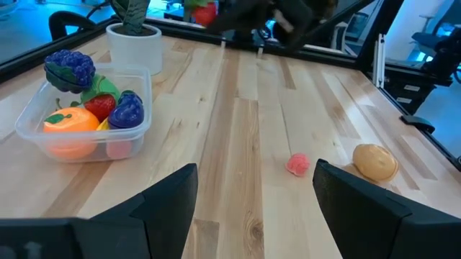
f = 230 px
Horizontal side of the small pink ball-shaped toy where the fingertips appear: left
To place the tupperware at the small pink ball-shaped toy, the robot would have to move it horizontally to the right in the image.
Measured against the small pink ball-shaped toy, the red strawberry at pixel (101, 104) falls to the left in the image.
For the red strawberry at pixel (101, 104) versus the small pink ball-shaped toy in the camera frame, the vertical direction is up.
